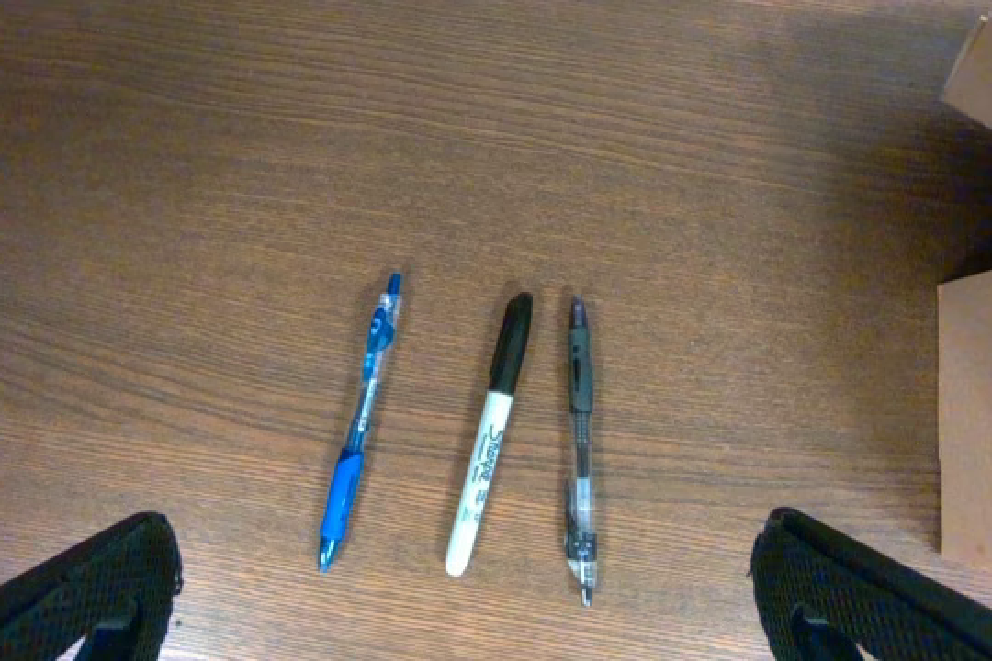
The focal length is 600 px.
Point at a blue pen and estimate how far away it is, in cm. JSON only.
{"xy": [383, 331], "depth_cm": 28.6}
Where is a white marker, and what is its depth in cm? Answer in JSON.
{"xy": [517, 322], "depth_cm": 28.8}
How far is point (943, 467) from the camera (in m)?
0.282
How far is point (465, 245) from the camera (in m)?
0.304
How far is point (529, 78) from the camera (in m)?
0.319
